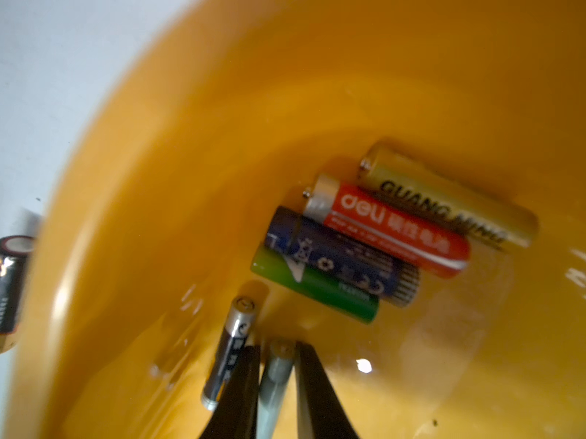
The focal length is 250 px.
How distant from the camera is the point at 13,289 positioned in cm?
8.8

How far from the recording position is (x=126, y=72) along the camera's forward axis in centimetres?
7.6

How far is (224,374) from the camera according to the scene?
0.310 ft

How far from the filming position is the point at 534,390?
9.3cm

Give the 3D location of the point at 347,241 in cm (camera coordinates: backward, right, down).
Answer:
(-8.0, 1.7, 0.7)

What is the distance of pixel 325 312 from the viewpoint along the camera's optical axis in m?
0.092

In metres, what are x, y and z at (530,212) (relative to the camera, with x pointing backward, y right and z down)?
(-0.079, 0.070, -0.002)

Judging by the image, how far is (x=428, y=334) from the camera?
3.59 inches

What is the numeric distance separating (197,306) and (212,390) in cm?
3.2

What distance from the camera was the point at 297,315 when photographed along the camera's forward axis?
0.307ft

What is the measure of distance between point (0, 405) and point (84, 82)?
0.152 metres

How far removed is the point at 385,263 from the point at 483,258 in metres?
0.033

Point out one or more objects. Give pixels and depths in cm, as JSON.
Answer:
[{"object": "grey battery", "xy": [274, 376], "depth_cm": 9.1}]

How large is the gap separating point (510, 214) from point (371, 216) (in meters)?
0.039

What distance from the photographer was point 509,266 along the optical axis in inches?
3.37
